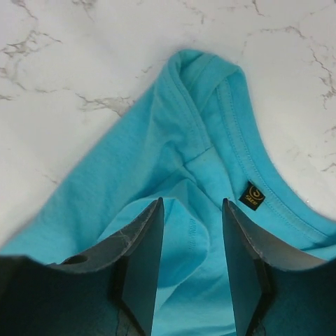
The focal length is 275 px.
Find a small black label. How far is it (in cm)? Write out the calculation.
Position in the image: (252, 196)
Endpoints: (244, 191), (261, 203)
Size in the image = sqrt((261 - 244)**2 + (203 - 191)**2) = 21 px
Real size ~ 1.6 cm
Distance = focal length * real size / size in the image = 275 * 1.6 / 21 = 21.0 cm
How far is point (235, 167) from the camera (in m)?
0.21
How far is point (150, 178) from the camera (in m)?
0.21
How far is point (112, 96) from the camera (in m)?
0.21
